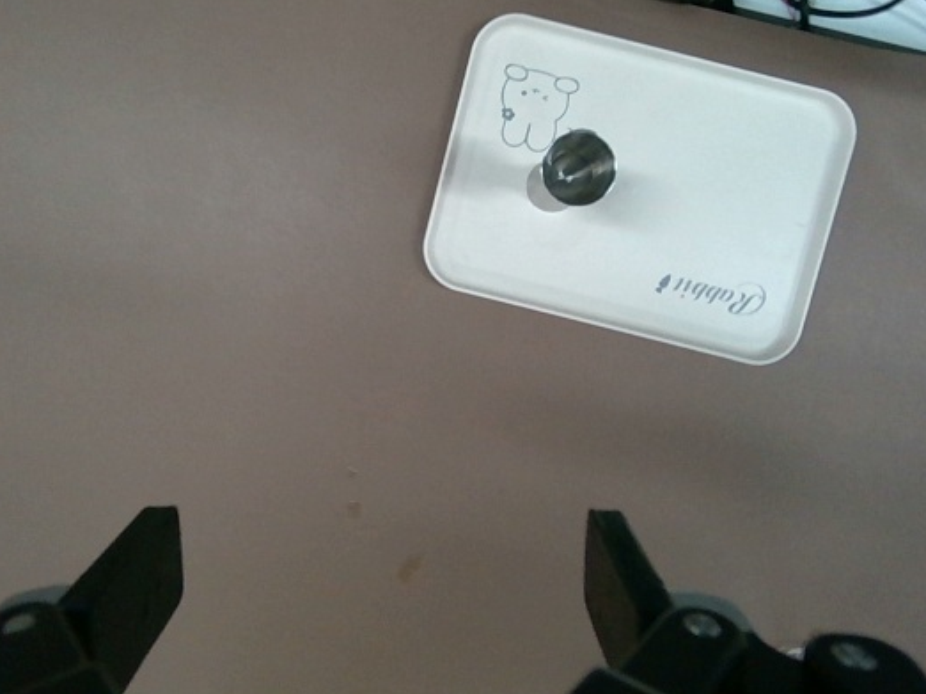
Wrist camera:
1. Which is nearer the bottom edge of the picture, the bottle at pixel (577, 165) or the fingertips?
The fingertips
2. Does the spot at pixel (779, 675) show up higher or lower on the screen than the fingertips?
Lower
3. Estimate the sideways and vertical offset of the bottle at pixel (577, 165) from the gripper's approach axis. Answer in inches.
Right: 4.1 inches, up: 4.6 inches
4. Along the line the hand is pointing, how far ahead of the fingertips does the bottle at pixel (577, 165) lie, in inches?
11.0 inches
